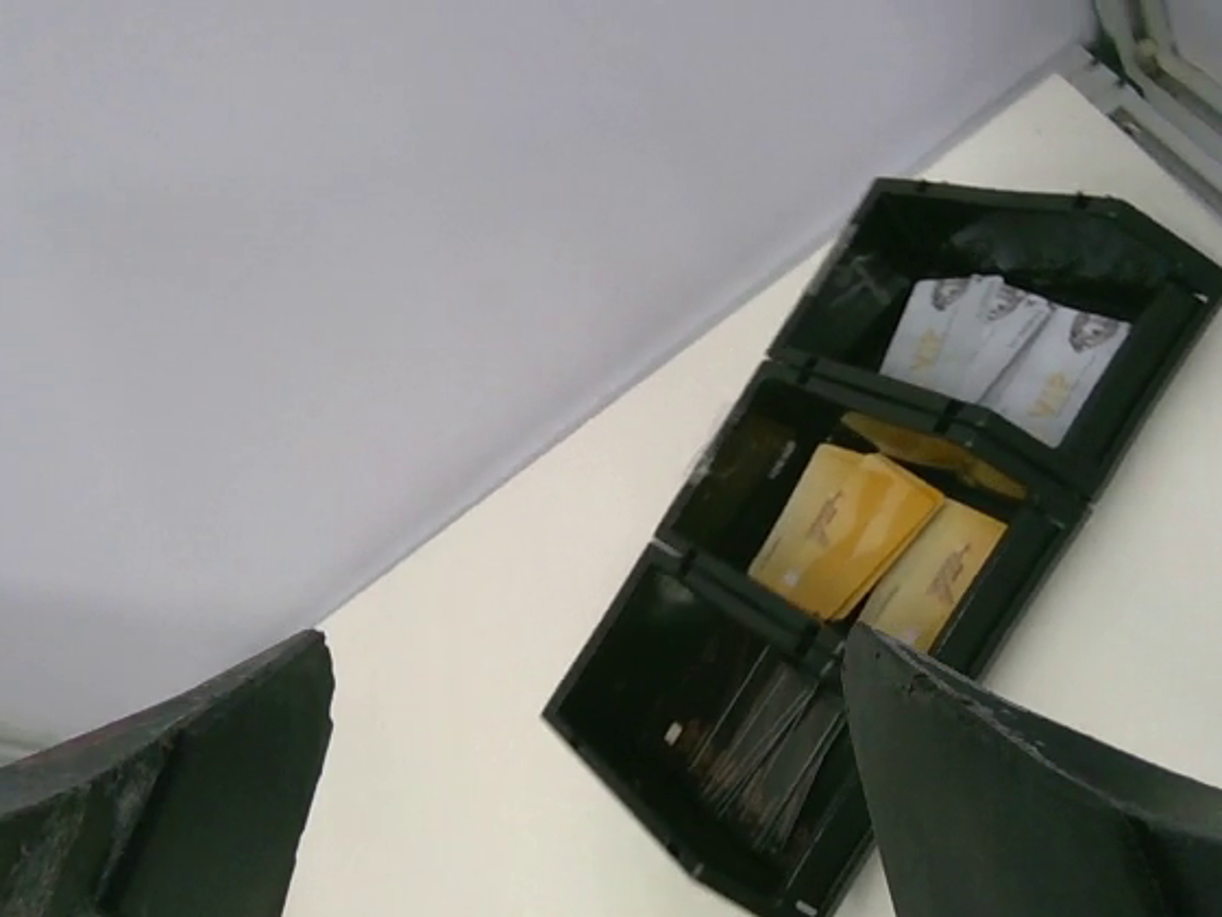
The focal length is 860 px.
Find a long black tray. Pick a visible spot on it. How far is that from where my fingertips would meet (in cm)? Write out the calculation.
Where the fingertips would meet: at (590, 646), depth ~ 14.9 cm
Long black tray: at (724, 469), depth ~ 48.5 cm
Forward = object depth - fingertip depth = 48.5 - 14.9 = 33.6 cm
Right of the fingertips ~ 6.7 cm
Down from the fingertips ~ -5.5 cm
Distance = sqrt(forward**2 + right**2 + down**2) = sqrt(33.6**2 + 6.7**2 + (-5.5)**2) = 34.7 cm
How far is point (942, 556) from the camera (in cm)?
44.6
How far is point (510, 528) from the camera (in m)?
0.718
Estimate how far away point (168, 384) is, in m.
0.624
